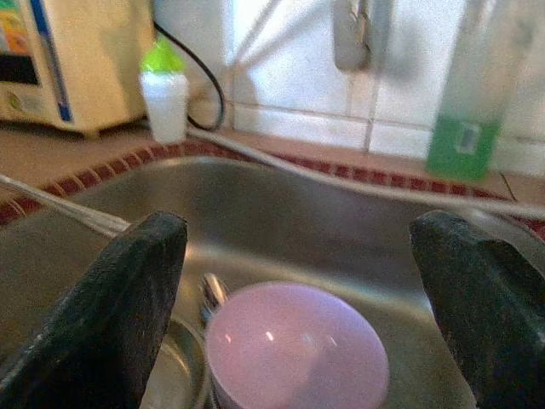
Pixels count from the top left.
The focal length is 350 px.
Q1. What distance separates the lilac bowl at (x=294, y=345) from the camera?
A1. 30.8 cm.

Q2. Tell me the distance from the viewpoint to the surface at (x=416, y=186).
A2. 34.4 cm.

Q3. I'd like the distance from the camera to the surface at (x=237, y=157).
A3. 40.5 cm.

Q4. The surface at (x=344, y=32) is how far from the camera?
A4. 32.0 cm.

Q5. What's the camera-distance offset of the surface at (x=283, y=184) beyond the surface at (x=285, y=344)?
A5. 7.5 cm.

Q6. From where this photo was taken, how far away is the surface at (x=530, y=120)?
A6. 35.0 cm.

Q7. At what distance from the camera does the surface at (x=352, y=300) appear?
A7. 38.3 cm.

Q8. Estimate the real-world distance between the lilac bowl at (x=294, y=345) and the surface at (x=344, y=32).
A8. 29.2 cm.

